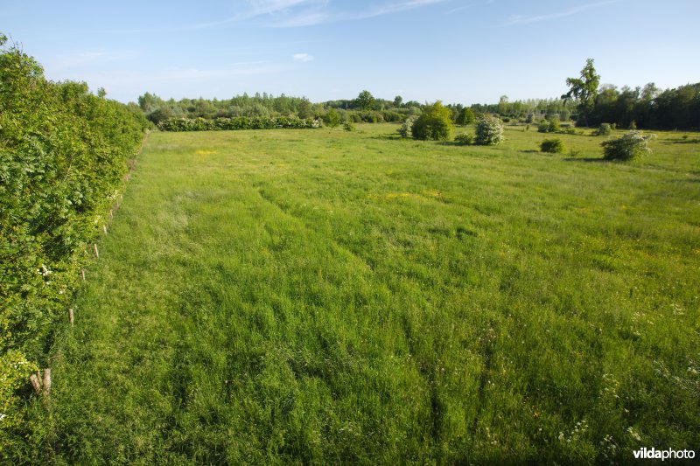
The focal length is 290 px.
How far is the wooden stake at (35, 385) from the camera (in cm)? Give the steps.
Edges: (33, 373), (38, 393)
Actual size ≈ 32.4 cm
Size in pixels = √((38 - 33)² + (393 - 373)²) = 21 px
Depth = focal length × actual size / size in pixels = 290 × 32.4 / 21 = 447.4 cm
